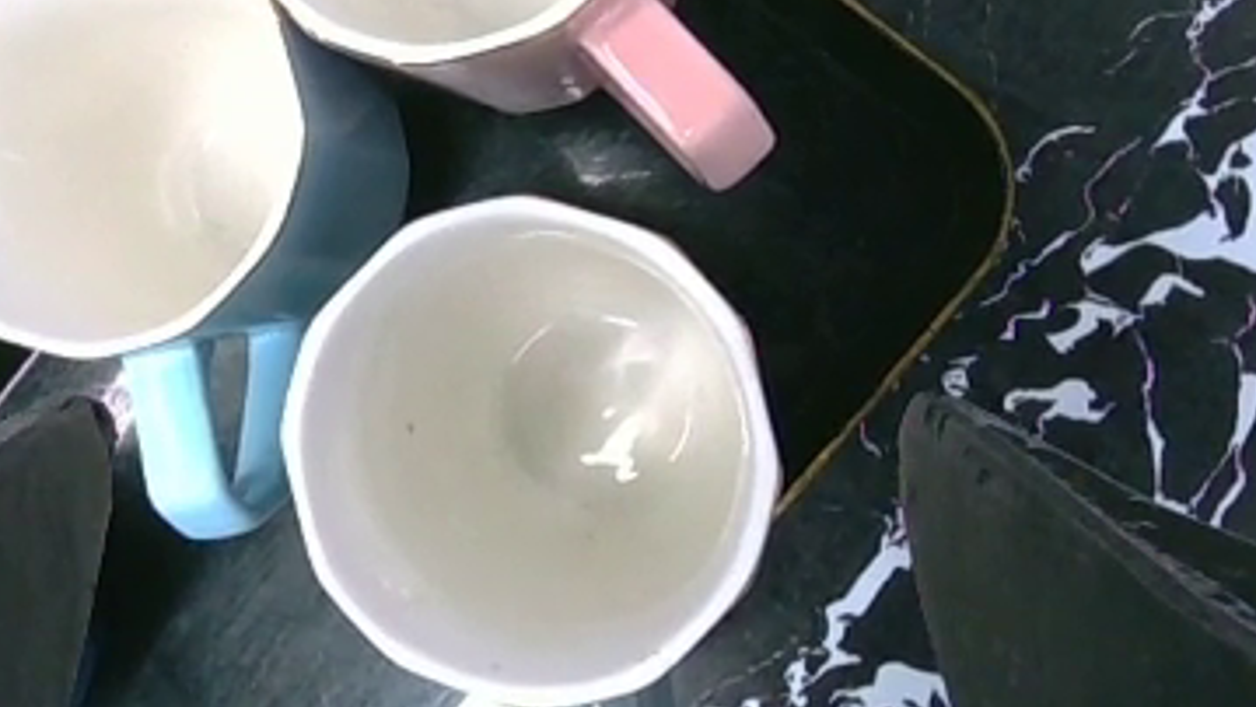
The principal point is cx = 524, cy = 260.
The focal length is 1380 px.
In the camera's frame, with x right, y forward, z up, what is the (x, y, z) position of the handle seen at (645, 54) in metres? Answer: 0.021, 0.237, 0.035
